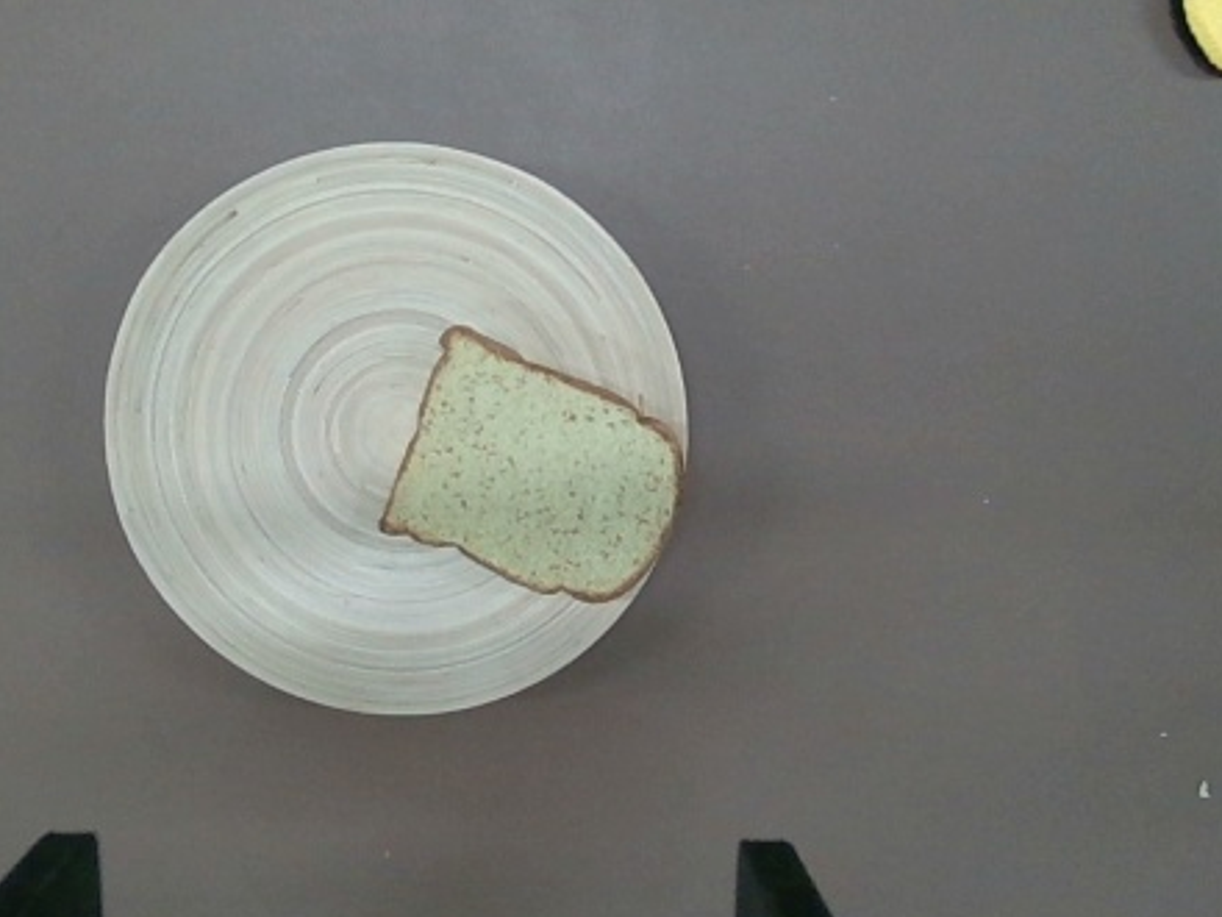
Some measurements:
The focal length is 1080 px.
<question>Which way along the image's horizontal axis does the plate at (276,345) need to go to meet the bread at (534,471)? Reply with left or right.</question>
<answer>right</answer>
<question>Would the gripper, opening to 10 cm, be too small for the bread?</question>
<answer>yes</answer>
